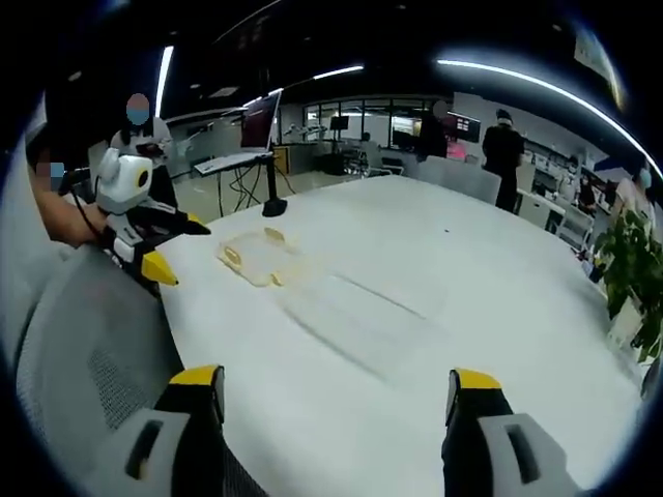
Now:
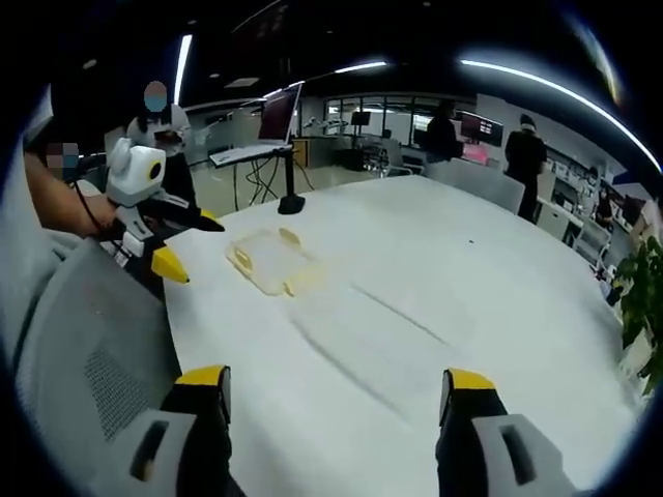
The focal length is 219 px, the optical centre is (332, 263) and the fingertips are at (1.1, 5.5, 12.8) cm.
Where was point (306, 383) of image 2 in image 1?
[297, 361]
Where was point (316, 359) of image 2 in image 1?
[306, 339]
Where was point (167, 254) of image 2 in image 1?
[156, 258]
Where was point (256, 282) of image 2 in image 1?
[245, 275]
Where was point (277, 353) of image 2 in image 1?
[268, 336]
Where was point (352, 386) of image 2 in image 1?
[341, 361]
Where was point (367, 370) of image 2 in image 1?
[354, 345]
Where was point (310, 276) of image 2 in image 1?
[296, 268]
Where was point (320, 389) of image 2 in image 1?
[311, 365]
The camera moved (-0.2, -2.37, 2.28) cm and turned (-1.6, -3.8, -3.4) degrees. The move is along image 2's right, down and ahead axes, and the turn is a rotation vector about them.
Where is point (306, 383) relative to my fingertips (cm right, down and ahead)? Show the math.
Match in image 1: (297, 361)
Lens distortion: too large to triangulate
Estimated depth ~ 19.3 cm
Right of the camera ~ -2.7 cm
Down from the camera ~ 12.0 cm
From the fingertips = (right, down, depth) - fingertips = (-2.7, 12.0, 19.3) - (1.1, 5.5, 12.8) = (-3.8, 6.5, 6.5) cm
Between the fingers? no
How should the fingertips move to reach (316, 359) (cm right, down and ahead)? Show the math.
Match in image 1: (306, 339)
Lens distortion: too large to triangulate
Estimated depth ~ 21.6 cm
Right of the camera ~ -1.8 cm
Down from the camera ~ 10.3 cm
From the fingertips = (right, down, depth) - fingertips = (-1.8, 10.3, 21.6) - (1.1, 5.5, 12.8) = (-2.9, 4.8, 8.8) cm
Between the fingers? no
